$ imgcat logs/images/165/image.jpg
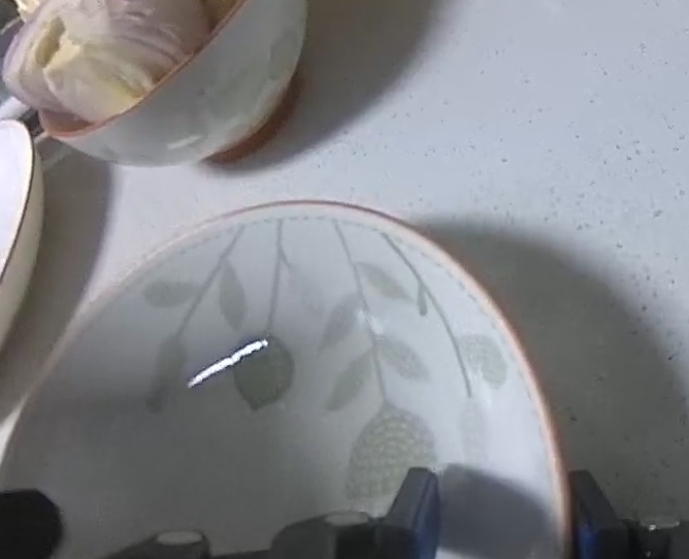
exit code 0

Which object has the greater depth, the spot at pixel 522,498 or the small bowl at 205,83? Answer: The small bowl at 205,83
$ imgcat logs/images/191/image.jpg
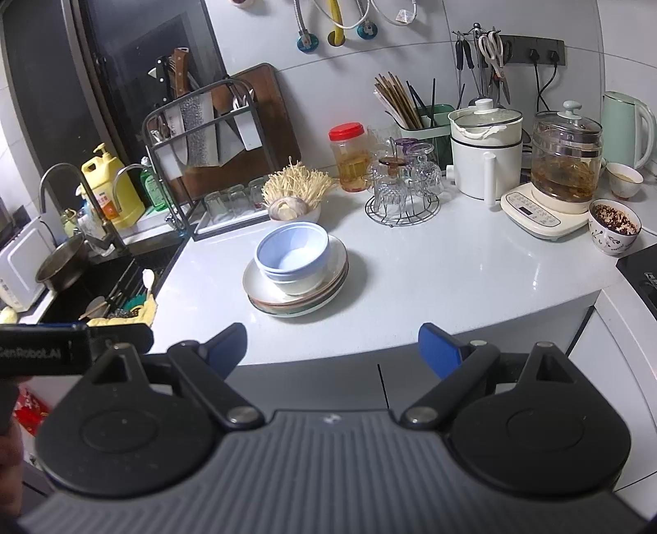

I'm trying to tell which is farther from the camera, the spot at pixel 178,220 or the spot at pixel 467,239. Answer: The spot at pixel 178,220
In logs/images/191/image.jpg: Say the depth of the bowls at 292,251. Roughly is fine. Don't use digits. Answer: Fifty-four centimetres
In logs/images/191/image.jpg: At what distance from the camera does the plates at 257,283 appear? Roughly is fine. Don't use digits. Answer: Fifty-three centimetres
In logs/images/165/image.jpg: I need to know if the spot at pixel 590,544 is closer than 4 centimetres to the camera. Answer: No
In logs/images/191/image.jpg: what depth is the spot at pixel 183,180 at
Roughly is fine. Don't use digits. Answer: Eighty-one centimetres
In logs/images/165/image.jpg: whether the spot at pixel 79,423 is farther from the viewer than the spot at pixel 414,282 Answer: Yes
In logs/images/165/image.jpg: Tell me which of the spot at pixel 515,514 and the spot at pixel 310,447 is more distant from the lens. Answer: The spot at pixel 310,447
